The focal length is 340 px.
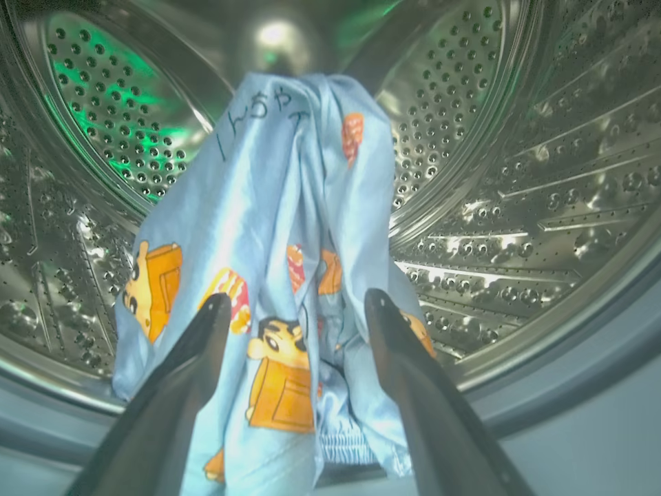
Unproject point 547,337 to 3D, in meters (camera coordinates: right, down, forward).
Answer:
(0.109, 0.045, 0.177)

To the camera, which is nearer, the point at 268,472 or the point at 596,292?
the point at 268,472

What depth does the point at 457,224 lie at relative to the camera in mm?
384

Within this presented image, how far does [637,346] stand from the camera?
0.140m

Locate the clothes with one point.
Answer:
[280,207]

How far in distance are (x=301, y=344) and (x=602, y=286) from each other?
141mm

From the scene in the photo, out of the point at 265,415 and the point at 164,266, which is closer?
the point at 265,415

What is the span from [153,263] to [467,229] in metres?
0.317

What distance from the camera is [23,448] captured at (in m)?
0.127

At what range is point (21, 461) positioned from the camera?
12.3 centimetres

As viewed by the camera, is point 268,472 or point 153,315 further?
point 153,315

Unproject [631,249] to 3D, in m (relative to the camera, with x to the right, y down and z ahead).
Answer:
(0.132, 0.000, 0.153)

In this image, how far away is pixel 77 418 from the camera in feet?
0.496

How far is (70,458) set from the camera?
0.450 feet

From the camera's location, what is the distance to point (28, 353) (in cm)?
15.2

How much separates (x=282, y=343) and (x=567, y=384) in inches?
5.04

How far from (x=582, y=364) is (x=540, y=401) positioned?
0.081ft

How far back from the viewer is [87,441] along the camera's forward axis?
0.480ft
